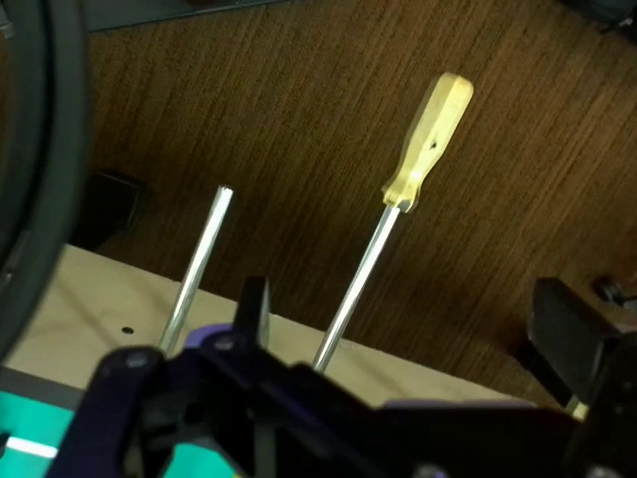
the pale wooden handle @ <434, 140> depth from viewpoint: 0.4 m.
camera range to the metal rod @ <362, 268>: 0.5 m.
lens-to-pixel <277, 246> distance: 1.3 m.
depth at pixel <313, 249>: 1.3 m.
